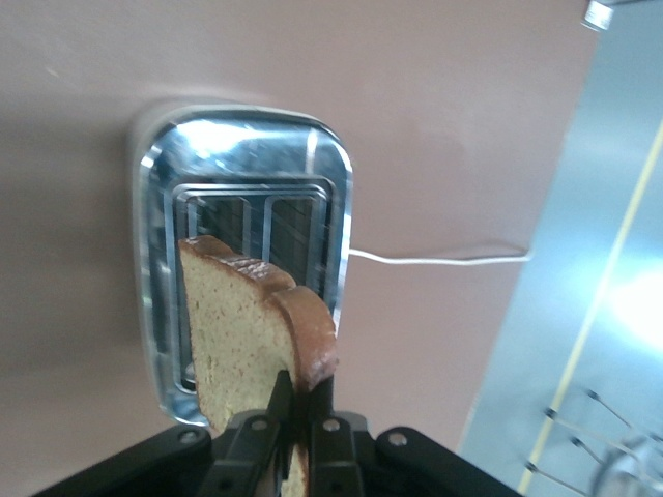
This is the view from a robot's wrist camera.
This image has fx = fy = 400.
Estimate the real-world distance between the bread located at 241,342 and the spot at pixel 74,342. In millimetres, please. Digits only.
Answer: 357
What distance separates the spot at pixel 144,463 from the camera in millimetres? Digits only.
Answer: 99
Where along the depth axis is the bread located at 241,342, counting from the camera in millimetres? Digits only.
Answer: 173
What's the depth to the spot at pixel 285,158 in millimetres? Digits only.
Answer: 279
